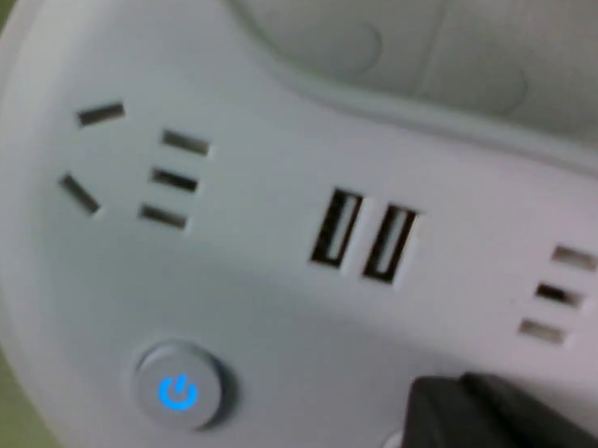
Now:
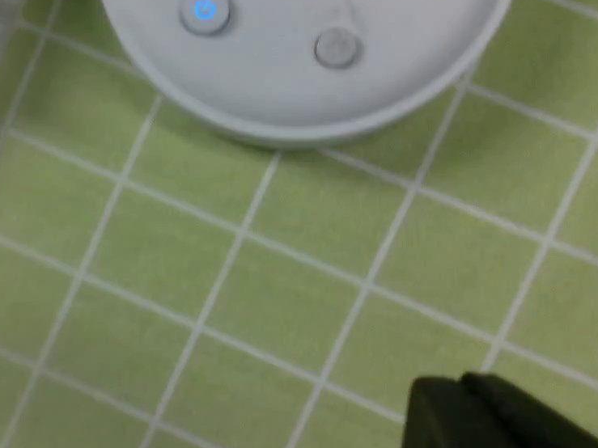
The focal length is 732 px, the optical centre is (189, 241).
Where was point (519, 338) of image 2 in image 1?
out of view
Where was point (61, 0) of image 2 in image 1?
out of view
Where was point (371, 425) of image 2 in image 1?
out of view
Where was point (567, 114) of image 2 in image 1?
out of view
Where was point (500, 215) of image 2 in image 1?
out of view
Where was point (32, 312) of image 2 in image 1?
out of view
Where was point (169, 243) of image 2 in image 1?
out of view
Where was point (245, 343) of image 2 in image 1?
out of view
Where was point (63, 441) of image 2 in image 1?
out of view
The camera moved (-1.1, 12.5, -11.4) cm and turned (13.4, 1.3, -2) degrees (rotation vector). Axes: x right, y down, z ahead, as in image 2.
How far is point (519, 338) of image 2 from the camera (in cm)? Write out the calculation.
In image 1: out of view, so can't triangulate
Depth ~ 25.4 cm
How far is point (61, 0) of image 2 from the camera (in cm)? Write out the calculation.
In image 1: out of view, so can't triangulate
Depth ~ 26.6 cm
